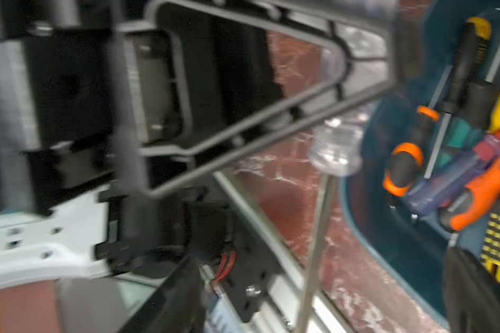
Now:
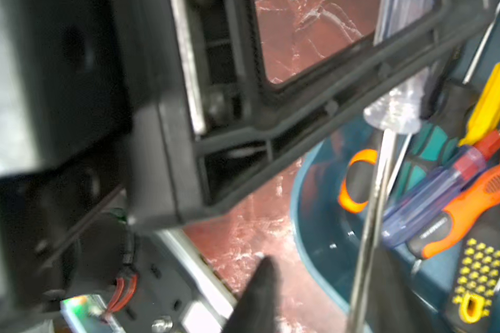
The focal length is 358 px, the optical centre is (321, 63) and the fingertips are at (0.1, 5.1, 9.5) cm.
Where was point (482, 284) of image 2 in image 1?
out of view
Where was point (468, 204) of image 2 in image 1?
[487, 181]
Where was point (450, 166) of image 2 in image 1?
[470, 150]
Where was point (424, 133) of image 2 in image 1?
[453, 125]
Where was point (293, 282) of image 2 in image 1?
[351, 260]
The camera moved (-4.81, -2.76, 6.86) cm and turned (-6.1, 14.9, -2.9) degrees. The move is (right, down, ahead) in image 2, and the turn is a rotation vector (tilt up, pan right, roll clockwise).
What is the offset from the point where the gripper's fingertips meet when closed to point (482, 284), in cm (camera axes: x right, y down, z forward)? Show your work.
Match in image 1: out of view, so can't triangulate
Depth ≈ 22.3 cm
Right of the camera ≈ 10.0 cm
Down from the camera ≈ 12.8 cm
From the fingertips = (right, down, depth) − fingertips = (10.0, 12.8, 22.3) − (0.1, 5.1, 9.5) = (9.9, 7.7, 12.8) cm
Between the fingers? no
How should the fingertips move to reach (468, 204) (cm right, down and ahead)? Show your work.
Match in image 1: (487, 181)
Lens distortion: small
Without the rotation = (487, 181) rotated by (6.1, -14.9, 2.9) degrees = (377, 138)
Shift in x = 377 − 468 = -91 px
Pixels from centre = 377 − 321 = 56 px
Depth = (focal length × move right − pixels from centre × move ahead) ÷ shift = (358 × (-4.81) − 56 × 6.86) ÷ (-91) = (-1721.98 − 384.16) ÷ (-91) = -2106.14 ÷ (-91) = 23.1 cm
Right of the camera ≈ 9.5 cm
Down from the camera ≈ 8.5 cm
From the fingertips = (right, down, depth) − fingertips = (9.5, 8.5, 23.1) − (0.1, 5.1, 9.5) = (9.4, 3.4, 13.6) cm
Between the fingers? no
